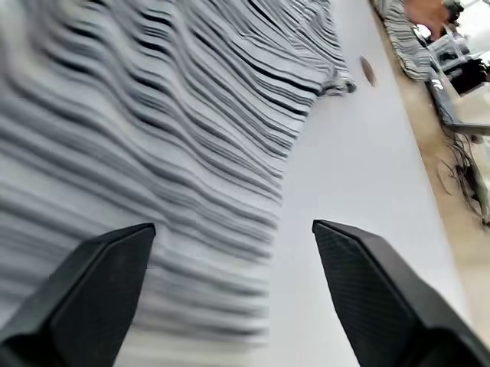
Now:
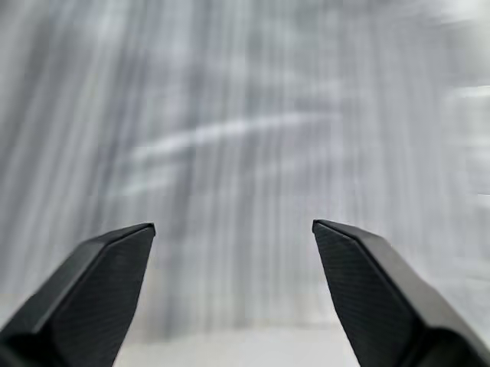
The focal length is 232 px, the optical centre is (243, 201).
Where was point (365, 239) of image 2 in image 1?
on the gripper
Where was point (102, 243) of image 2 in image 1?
on the gripper
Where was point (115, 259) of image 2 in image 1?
on the gripper
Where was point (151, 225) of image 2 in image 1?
on the gripper
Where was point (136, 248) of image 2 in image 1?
on the gripper
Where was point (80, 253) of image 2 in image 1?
on the gripper
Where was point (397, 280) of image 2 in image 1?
on the gripper
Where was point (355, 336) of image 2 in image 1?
on the gripper
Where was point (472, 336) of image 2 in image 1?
on the gripper
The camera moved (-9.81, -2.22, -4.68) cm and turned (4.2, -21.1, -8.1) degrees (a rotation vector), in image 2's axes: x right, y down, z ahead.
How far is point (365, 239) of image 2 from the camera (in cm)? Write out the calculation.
Match in image 1: it moves with the camera, so can't triangulate
Depth ≈ 6.9 cm
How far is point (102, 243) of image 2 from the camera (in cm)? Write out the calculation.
Match in image 1: it moves with the camera, so can't triangulate
Depth ≈ 7.1 cm
